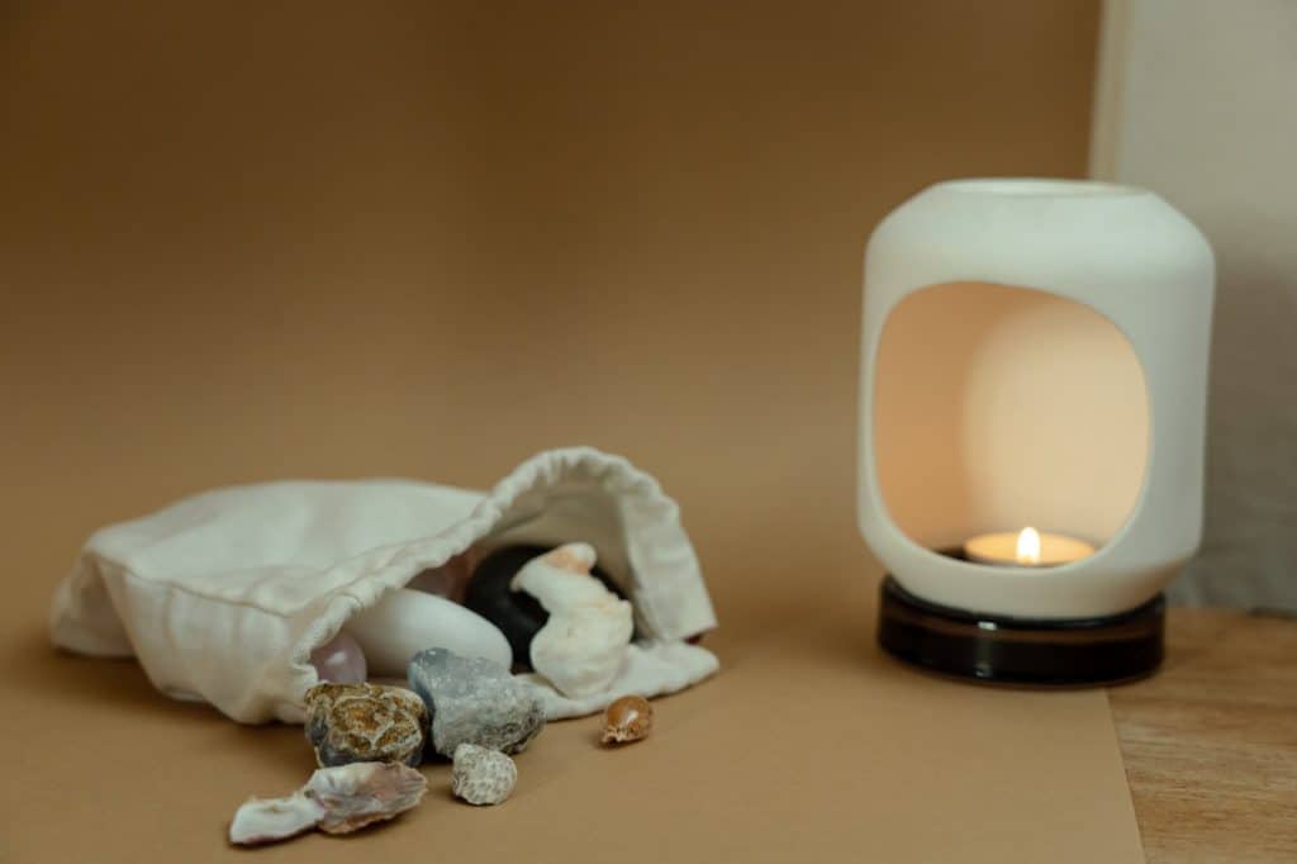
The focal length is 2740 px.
1. How far does the grey stone at x=474, y=703 lie from the point of view of this shot in millimeters? Digits only.
700
2. depth from camera for the lit tea light candle
Use millimeters. Digits only.
797
3. Between the cream fabric bag at x=352, y=551 and the white ceramic candle holder at x=1034, y=425, how far is it in millimeters? Digits only.
212
4. Report the point-to-point distance between the grey stone at x=474, y=703 and the lit tea light candle at x=1026, y=549. Use millimeters. Digits only.
185
